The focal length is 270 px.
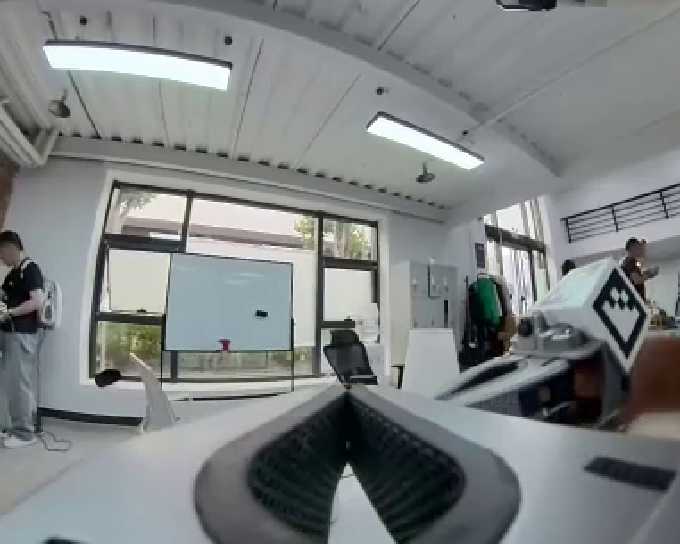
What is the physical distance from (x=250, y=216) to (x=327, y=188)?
106.5cm

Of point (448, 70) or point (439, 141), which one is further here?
point (439, 141)

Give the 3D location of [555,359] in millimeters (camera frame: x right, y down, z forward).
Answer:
(163, 68, 169)

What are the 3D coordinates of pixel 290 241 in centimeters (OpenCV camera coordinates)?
(-66.6, -40.3, 353.5)

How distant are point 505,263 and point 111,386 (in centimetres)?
723.1

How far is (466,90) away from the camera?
1.795 m

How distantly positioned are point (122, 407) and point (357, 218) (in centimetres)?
380.8

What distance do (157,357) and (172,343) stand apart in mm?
888

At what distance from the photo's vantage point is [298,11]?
119.8cm

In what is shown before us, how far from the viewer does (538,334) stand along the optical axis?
0.199 meters

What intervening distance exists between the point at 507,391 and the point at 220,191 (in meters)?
3.500

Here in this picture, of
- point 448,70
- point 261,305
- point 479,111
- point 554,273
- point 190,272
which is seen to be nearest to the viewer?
point 448,70

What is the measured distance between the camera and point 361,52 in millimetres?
1395

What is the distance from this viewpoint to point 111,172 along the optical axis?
2.364 meters

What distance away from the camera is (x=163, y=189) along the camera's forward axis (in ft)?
9.329

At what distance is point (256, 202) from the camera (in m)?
3.379

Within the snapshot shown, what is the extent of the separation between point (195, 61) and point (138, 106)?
1236 millimetres

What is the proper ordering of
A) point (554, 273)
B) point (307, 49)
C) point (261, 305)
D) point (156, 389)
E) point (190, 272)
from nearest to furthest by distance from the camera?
point (156, 389)
point (307, 49)
point (190, 272)
point (261, 305)
point (554, 273)

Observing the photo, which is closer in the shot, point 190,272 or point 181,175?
point 190,272

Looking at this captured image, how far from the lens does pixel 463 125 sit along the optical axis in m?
2.179

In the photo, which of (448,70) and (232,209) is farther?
(232,209)

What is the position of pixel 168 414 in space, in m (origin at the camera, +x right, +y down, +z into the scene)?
(-0.788, 0.671, 1.052)

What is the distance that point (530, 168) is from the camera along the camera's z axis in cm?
282.8
